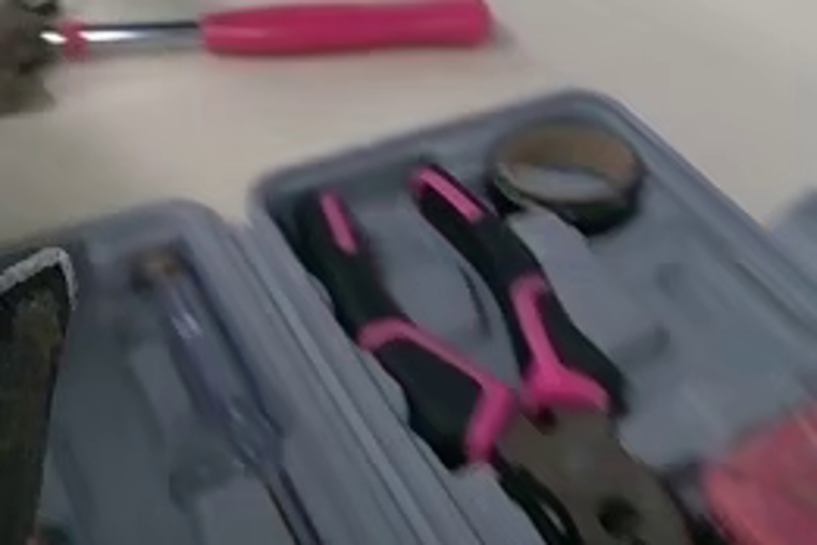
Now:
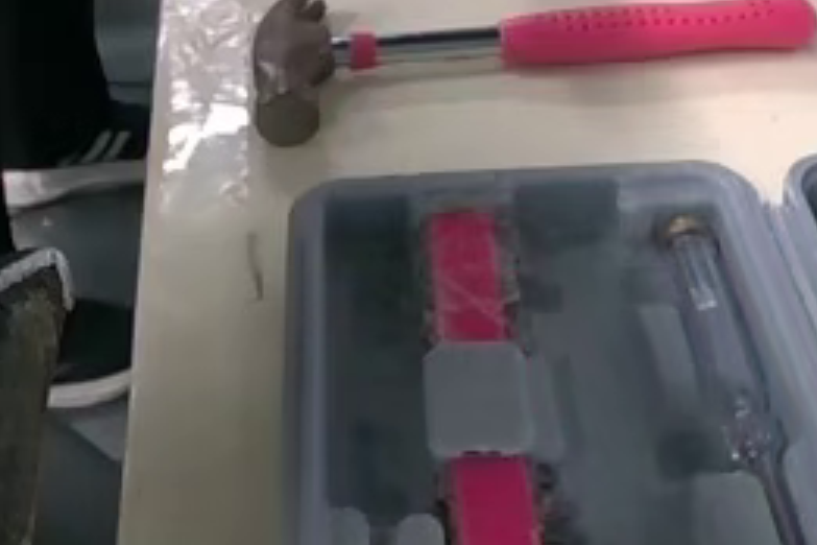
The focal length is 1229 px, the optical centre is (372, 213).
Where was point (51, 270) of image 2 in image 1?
on the gripper
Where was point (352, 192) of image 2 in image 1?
out of view
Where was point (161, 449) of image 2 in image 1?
out of view
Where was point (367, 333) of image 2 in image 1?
out of view
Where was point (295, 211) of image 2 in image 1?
out of view
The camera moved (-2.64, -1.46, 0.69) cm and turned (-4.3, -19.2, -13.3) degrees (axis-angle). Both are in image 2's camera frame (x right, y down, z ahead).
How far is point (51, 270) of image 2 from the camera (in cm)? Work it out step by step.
In image 1: it moves with the camera, so can't triangulate
Depth by eye ≈ 10.1 cm
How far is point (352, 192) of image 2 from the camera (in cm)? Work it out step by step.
In image 1: out of view, so can't triangulate
Depth by eye ≈ 31.8 cm
